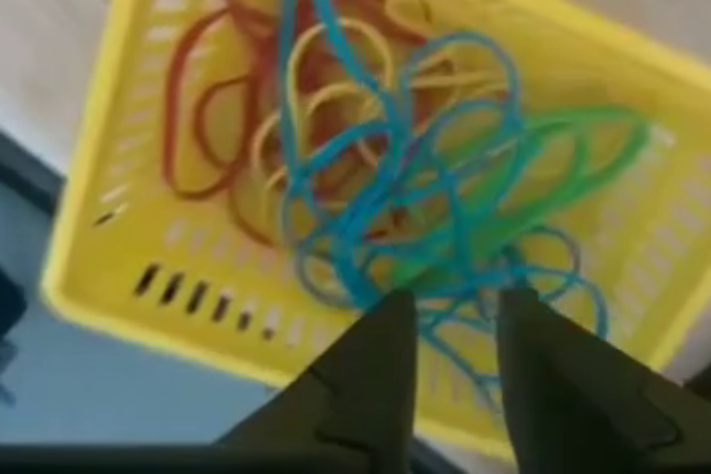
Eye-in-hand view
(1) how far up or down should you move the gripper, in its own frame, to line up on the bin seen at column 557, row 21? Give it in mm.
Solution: up 43
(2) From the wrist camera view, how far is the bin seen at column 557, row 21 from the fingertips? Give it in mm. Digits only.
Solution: 66
